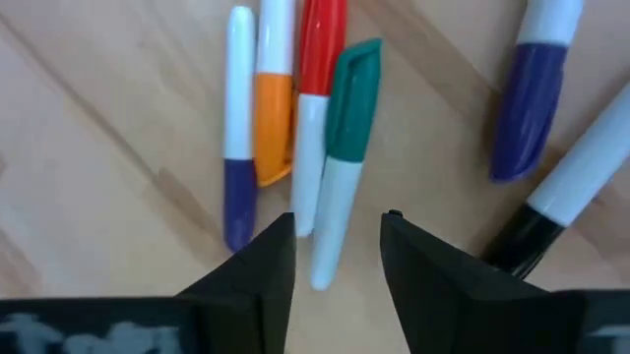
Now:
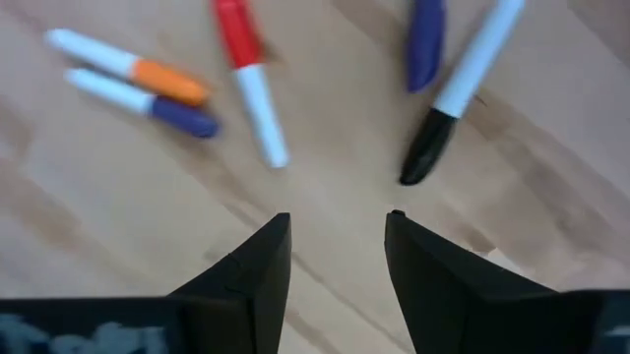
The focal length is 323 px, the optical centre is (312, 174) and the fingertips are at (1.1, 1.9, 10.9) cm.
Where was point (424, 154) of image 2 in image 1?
[515, 266]
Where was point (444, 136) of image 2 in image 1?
[543, 249]
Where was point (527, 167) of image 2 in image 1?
out of view
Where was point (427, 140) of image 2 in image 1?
[514, 247]
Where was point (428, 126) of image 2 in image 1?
[518, 227]
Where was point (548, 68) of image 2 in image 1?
out of view
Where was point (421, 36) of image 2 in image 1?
[525, 108]
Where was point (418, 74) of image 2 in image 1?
[515, 158]
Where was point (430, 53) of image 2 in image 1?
[534, 133]
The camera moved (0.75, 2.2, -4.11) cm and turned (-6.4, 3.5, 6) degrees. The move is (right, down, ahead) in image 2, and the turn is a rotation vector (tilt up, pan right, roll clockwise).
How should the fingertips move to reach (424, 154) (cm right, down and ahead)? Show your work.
Match in image 1: (515, 266)
Lens distortion: small
Corrected for the turn = (515, 266) rotated by (6.4, -3.5, -6) degrees = (491, 206)
Parallax in x = 491 − 424 = 67 px
Pixels from centre = 491 − 312 = 179 px
Depth = (focal length × move right − pixels from centre × move ahead) / parallax = (323 × 0.75 − 179 × (-4.11)) / 67 = (242.25 − (-735.69)) / 67 = 977.94 / 67 = 14.6 cm
Right of the camera = (x − centre x) × depth / focal length = (424 − 312) × 14.6 / 323 = 5.1 cm
Down from the camera = (y − centre y) × depth / focal length = (154 − 174) × 14.6 / 323 = -0.9 cm
From the fingertips = (right, down, depth) − fingertips = (5.1, -0.9, 14.6) − (1.1, 1.9, 10.9) = (4.0, -2.8, 3.7) cm
Would closing now pinch that exact spot? no
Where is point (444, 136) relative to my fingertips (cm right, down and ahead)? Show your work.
Match in image 1: (543, 249)
Lens distortion: small
Corrected for the turn = (543, 249) rotated by (6.4, -3.5, -6) degrees = (516, 188)
Parallax in x = 516 − 444 = 72 px
Pixels from centre = 516 − 312 = 204 px
Depth = (focal length × move right − pixels from centre × move ahead) / parallax = (323 × 0.75 − 204 × (-4.11)) / 72 = (242.25 − (-838.44)) / 72 = 1080.69 / 72 = 15.0 cm
Right of the camera = (x − centre x) × depth / focal length = (444 − 312) × 15.0 / 323 = 6.1 cm
Down from the camera = (y − centre y) × depth / focal length = (136 − 174) × 15.0 / 323 = -1.8 cm
From the fingertips = (right, down, depth) − fingertips = (6.1, -1.8, 15.0) − (1.1, 1.9, 10.9) = (5.0, -3.7, 4.1) cm
Would closing now pinch that exact spot? no
